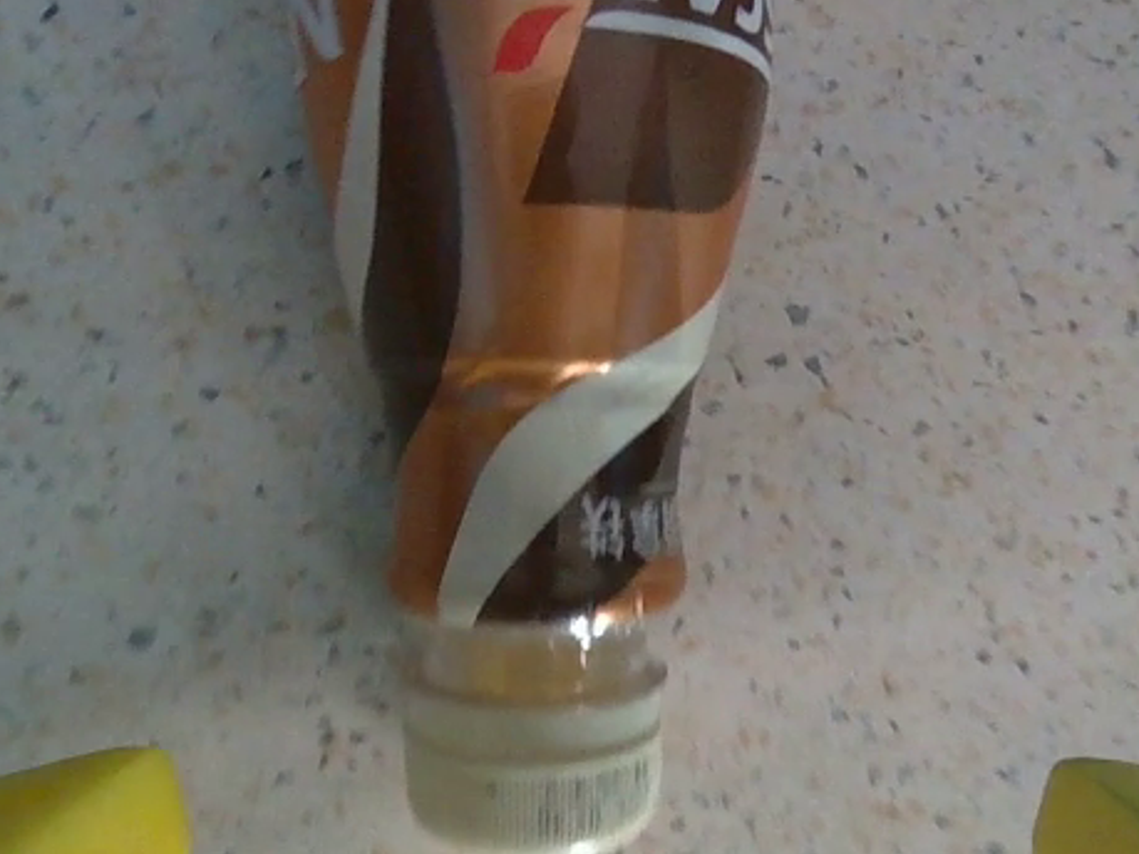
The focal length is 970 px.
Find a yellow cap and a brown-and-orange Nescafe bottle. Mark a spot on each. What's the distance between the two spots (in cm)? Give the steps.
Yellow cap: at (514, 785), depth ≈ 10.9 cm
Brown-and-orange Nescafe bottle: at (532, 31), depth ≈ 9.3 cm
Difference across the image ≈ 7.9 cm
Depth difference = 10.9 - 9.3 = 1.6 cm
Straight-line distance = √(difference across the image² + depth difference²) = √(7.9² + 1.6²) = 8.1 cm
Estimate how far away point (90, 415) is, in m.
0.127
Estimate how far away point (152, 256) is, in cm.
13.1
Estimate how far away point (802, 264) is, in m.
0.162
